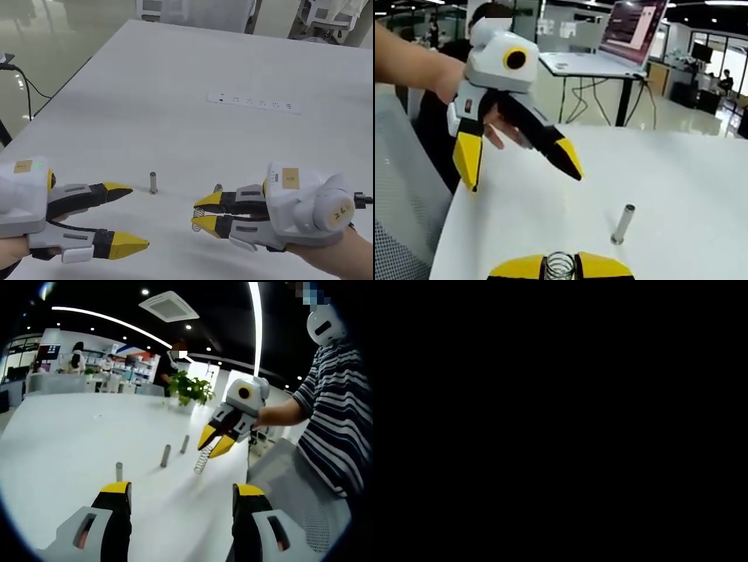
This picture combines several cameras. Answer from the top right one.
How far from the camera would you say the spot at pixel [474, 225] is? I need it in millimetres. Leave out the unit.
248
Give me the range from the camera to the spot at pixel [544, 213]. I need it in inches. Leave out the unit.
11
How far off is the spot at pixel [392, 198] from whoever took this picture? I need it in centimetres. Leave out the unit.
19
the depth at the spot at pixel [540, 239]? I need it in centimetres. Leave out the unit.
24
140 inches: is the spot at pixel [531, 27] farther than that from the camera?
Yep
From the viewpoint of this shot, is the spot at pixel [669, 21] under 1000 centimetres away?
Yep
